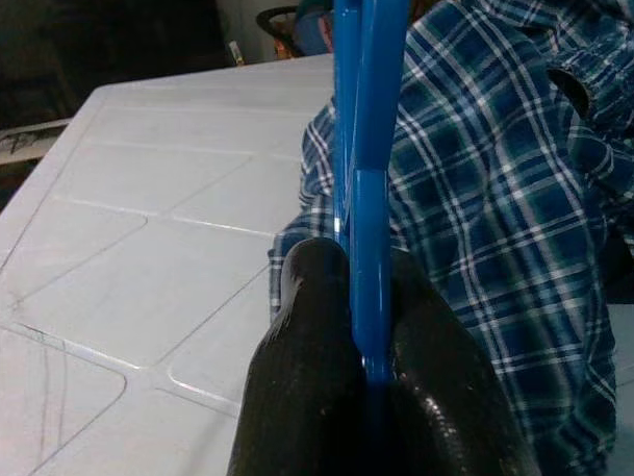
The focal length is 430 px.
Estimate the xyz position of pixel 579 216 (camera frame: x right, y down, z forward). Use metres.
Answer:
(0.084, -0.007, 0.133)

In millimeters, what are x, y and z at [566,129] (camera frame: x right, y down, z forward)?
(93, -40, 154)

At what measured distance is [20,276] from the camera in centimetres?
25.1

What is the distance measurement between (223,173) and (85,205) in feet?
0.342

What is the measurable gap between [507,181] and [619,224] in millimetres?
64

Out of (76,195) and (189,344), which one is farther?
(76,195)

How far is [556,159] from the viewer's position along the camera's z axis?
0.140 meters

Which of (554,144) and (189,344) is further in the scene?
(189,344)

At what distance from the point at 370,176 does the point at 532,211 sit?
0.307 ft

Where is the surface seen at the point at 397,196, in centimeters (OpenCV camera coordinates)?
(2.8, -1.4, 14.7)

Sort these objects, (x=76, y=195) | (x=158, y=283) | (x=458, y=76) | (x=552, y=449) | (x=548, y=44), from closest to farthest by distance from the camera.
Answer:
(x=552, y=449), (x=458, y=76), (x=548, y=44), (x=158, y=283), (x=76, y=195)

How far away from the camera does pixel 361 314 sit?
0.211ft

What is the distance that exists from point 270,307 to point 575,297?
126mm

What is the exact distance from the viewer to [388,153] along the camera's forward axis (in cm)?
6.8

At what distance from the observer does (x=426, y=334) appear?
0.203 feet

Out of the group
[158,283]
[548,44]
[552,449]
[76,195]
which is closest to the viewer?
[552,449]

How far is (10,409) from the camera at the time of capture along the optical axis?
0.171 m

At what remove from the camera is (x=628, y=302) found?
0.181 meters

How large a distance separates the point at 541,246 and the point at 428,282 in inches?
3.28

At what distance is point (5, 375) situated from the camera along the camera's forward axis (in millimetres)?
187

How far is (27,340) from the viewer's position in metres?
0.204

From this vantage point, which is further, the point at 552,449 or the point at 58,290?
the point at 58,290

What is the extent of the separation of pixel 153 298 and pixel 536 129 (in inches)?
7.44
